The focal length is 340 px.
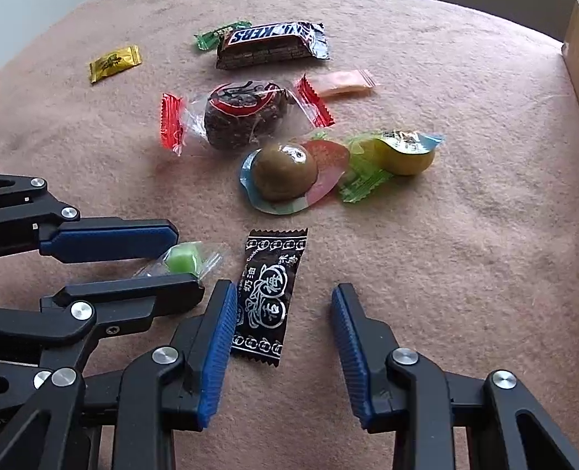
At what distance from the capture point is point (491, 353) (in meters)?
0.11

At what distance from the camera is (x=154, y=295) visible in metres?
0.11

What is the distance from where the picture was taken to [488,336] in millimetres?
112

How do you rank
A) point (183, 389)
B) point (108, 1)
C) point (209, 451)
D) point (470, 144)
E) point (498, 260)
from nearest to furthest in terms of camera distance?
1. point (183, 389)
2. point (209, 451)
3. point (498, 260)
4. point (470, 144)
5. point (108, 1)

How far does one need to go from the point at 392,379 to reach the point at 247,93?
13.6cm

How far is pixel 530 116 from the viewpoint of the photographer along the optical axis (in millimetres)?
167

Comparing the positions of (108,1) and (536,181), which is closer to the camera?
(536,181)

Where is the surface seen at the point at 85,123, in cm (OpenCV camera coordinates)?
(-14.3, -7.6, 19.9)

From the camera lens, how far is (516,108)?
17.1 centimetres

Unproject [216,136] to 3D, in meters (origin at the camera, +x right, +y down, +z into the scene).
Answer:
(-0.034, -0.046, 0.153)

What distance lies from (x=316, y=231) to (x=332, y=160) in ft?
0.11

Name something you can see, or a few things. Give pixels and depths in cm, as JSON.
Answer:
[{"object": "black sachet", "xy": [270, 293], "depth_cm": 12.3}]

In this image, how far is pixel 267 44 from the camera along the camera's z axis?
19.7 cm

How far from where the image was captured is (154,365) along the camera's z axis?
0.246ft

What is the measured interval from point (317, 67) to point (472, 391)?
0.655 ft

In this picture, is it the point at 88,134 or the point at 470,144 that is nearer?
the point at 470,144

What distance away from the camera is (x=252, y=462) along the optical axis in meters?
0.10

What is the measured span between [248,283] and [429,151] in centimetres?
9.1
